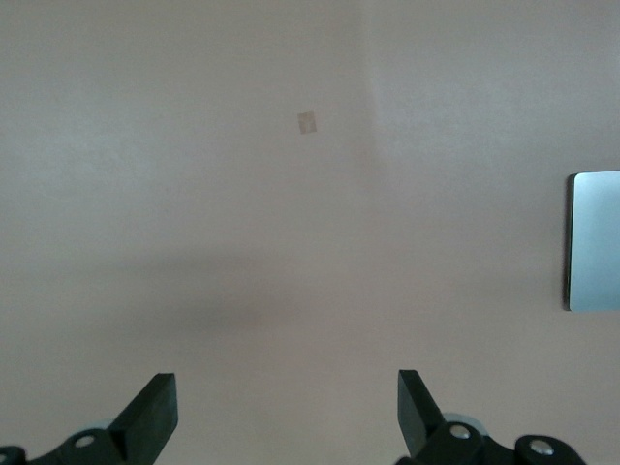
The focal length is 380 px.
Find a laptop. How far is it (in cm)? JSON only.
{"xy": [593, 243], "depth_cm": 55.2}
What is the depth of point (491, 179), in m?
0.55
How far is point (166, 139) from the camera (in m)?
0.56
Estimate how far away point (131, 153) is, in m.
0.56
